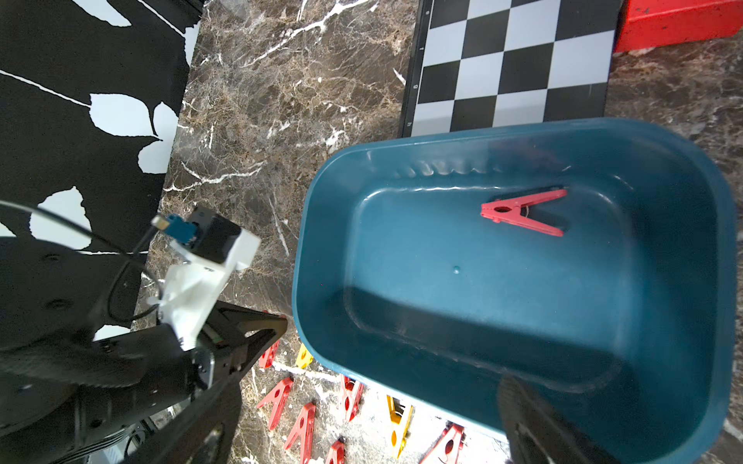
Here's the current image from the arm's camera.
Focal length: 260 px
How far across, left or right, is the red block near <659, 23> from the jaws? Answer in millimeters.
180 right
Is the yellow clothespin near <401, 413> within a radius of 300 millimeters around the gripper fingertips? Return a boolean.
true
the move, not forward, that aims the claw at the checkered board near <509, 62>? Answer in millimeters.
105 right, 111 up
What distance is the checkered board from the camera at? Answer in millimeters.
196
Would the hand remain short of the red block near <659, 23> following a 57 millimeters forward move along its axis? Return a boolean.
true
